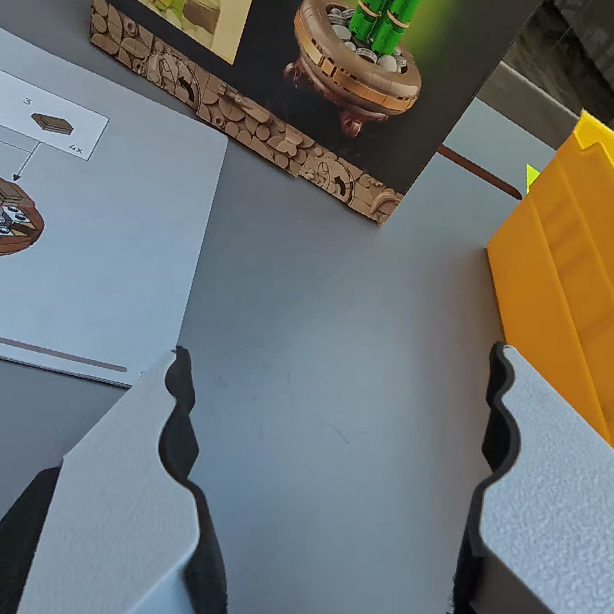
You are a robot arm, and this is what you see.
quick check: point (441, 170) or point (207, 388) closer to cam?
That would be point (207, 388).

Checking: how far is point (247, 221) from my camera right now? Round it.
It's 26 cm away.

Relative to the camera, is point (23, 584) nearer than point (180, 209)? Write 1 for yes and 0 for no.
1

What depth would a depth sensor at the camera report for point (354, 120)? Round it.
Depth: 27 cm.

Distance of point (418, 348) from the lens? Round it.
It's about 25 cm away.

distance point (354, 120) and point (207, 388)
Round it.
About 17 cm.

